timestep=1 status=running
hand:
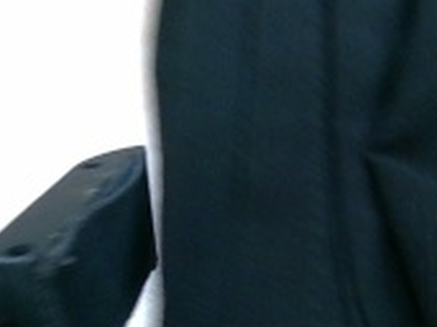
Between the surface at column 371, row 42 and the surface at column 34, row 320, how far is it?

About 9.4 cm

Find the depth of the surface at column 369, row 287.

About 11.0 cm

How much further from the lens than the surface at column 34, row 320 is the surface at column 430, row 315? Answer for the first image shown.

About 2.5 cm

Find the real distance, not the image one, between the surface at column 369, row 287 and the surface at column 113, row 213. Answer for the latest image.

About 5.4 cm

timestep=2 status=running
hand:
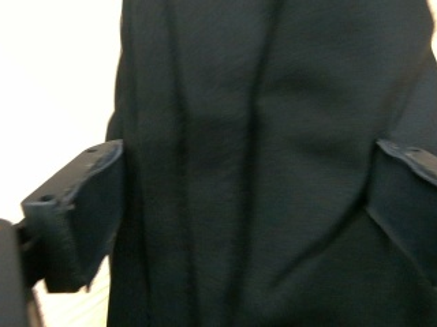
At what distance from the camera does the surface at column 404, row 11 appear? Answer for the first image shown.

About 13.2 cm

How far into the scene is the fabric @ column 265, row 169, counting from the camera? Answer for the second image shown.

About 11.8 cm

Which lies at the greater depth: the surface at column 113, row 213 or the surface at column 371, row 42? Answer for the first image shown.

The surface at column 371, row 42

